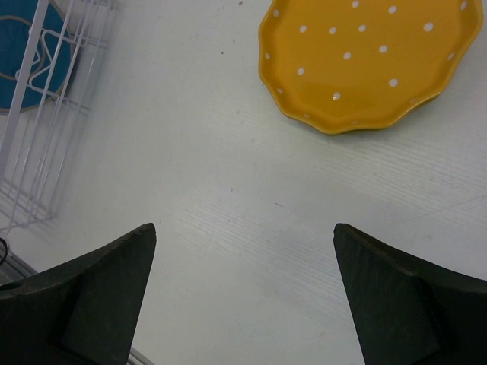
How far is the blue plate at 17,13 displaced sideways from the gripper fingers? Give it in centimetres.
left by 29.0 cm
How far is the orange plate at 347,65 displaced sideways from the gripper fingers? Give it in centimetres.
right by 10.0 cm
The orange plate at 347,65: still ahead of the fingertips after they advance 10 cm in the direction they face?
yes
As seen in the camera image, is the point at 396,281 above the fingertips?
no
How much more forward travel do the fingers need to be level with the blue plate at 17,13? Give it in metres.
0.339 m
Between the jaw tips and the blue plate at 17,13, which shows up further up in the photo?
the blue plate at 17,13
